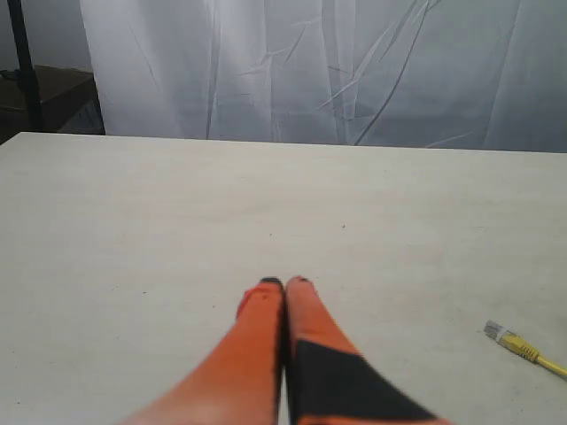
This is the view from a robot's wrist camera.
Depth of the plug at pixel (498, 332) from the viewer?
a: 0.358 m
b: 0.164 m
a
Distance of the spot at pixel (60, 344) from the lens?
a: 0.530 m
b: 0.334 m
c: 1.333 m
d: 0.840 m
b
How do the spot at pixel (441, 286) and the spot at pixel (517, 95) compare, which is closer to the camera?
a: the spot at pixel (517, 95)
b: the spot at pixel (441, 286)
b
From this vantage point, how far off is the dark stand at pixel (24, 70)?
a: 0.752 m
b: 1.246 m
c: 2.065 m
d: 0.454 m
a
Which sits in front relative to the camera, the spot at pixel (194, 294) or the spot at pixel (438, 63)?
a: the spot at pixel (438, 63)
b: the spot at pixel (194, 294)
b
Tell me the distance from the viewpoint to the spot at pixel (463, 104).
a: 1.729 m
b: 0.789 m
b
